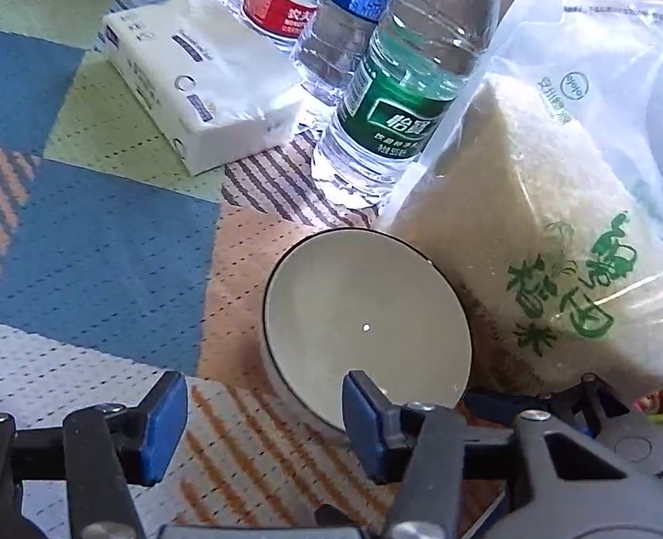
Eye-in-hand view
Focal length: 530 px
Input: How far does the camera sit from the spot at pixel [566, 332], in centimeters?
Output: 25.4 cm
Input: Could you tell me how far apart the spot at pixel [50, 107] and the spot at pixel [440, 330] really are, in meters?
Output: 0.308 m
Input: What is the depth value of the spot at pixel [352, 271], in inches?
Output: 11.8 in
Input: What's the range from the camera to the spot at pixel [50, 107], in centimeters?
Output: 33.0 cm
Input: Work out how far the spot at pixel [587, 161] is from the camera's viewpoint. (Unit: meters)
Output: 0.246 m
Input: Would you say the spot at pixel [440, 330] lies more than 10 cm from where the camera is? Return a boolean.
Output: true
